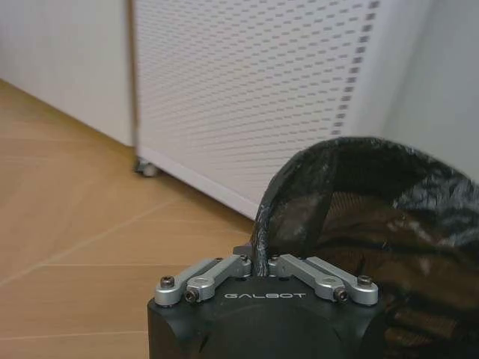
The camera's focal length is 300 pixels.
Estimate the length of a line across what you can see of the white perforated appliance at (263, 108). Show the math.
Physical size ≈ 59.1 cm
Endpoints: (138, 108), (388, 108)
Size in pixels = 388 − 138 = 250 px
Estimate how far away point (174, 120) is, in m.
0.706
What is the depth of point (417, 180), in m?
0.253
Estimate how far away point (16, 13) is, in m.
0.978
